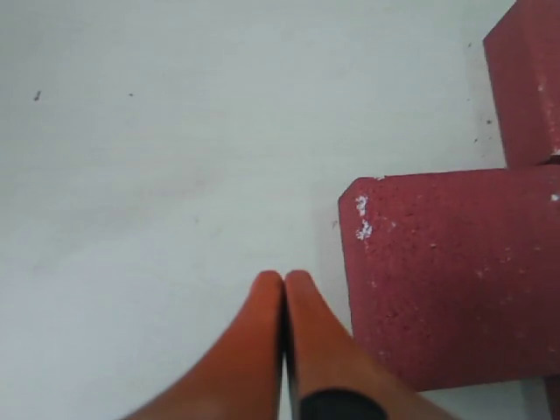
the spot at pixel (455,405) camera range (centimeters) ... 26.7
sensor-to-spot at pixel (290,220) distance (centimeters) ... 29.0
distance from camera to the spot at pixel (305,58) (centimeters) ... 32.4
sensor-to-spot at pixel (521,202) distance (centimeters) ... 25.5
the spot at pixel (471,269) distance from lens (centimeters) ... 24.2
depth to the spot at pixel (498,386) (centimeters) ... 27.3
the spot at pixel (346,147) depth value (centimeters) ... 30.7
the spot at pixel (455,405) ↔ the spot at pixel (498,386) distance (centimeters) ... 3.1
